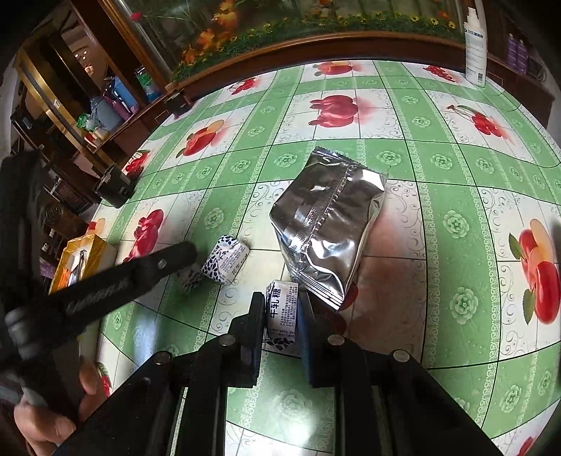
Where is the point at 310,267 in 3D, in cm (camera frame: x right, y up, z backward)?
(1.9, -1.5, -12.3)

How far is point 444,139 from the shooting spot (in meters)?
0.151

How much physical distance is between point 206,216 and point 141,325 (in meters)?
0.126

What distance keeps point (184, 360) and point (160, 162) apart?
1.148 feet

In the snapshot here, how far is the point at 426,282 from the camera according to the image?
10.9cm

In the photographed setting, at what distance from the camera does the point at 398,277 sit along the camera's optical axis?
4.62 inches

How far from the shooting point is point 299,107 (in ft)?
0.827

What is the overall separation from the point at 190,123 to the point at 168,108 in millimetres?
150

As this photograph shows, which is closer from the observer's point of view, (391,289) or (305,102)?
(391,289)

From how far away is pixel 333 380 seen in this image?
64mm

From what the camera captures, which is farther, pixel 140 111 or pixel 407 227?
pixel 140 111

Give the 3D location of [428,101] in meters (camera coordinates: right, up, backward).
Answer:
(0.202, 0.187, -0.185)

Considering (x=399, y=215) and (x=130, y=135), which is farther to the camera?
(x=130, y=135)

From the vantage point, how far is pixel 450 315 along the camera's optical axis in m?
0.093

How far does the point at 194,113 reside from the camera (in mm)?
398

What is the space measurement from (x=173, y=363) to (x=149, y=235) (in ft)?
0.663

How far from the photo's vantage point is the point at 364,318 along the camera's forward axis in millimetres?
114

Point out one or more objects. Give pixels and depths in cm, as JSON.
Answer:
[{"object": "nougat candy", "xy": [280, 310], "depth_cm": 11.2}]
